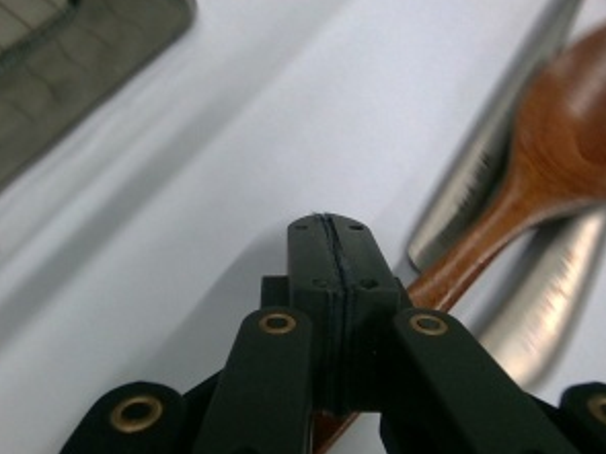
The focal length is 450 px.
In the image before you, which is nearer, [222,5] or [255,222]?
[255,222]

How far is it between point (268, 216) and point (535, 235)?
7.1cm

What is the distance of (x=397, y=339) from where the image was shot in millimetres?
69

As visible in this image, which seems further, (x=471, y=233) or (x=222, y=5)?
(x=222, y=5)

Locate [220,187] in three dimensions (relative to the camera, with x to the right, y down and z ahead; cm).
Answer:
(-2.3, -1.1, 12.1)

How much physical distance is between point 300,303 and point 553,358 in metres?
0.074

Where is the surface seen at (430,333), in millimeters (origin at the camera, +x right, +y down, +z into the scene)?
(20, 16, 70)

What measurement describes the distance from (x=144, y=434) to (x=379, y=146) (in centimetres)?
9.9

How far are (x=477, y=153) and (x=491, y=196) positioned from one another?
1.3cm

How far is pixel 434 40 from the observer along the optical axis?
0.141 meters

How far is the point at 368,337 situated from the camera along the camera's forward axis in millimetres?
78

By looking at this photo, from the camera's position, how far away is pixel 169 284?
0.112 meters

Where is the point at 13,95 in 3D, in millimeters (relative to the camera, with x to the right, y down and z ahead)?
(-65, -30, 97)

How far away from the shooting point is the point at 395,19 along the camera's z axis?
5.63 inches

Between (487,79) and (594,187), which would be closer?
(594,187)

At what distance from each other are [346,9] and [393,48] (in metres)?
0.021

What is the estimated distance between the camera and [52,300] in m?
0.109

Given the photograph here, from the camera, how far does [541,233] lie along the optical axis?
119 mm

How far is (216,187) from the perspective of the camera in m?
0.121

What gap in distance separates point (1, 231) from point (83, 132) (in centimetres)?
3.4

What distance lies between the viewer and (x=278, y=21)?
140 mm
